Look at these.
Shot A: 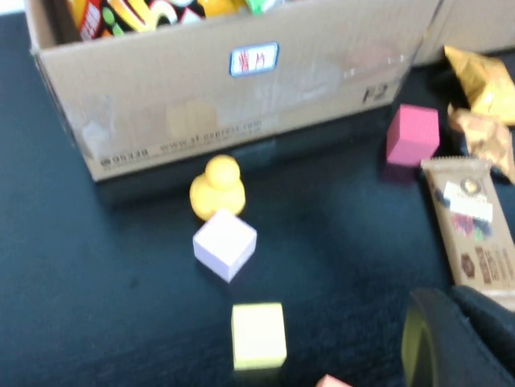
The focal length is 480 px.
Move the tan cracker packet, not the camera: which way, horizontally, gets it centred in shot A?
left
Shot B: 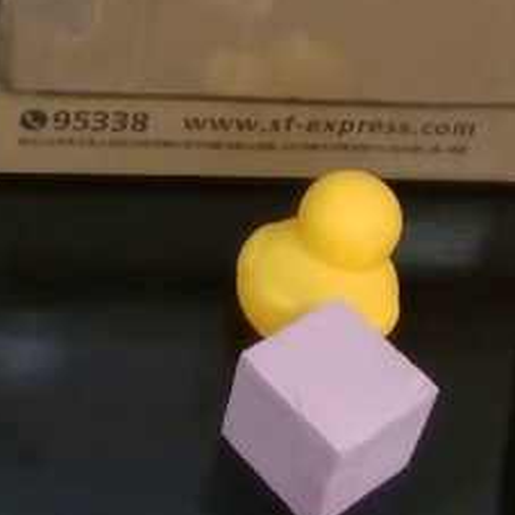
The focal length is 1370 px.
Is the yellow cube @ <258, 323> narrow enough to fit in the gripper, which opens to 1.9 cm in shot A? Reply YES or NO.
NO.
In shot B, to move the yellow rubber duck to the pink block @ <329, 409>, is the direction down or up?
down
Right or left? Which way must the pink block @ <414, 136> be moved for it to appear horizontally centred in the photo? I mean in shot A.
left
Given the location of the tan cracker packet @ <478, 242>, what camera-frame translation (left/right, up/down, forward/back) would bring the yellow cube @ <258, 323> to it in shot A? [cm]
right by 18.3, then up by 5.3, then forward by 5.6
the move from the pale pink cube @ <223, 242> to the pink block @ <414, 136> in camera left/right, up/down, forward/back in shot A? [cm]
right by 16.8, then up by 9.1, then forward by 6.1
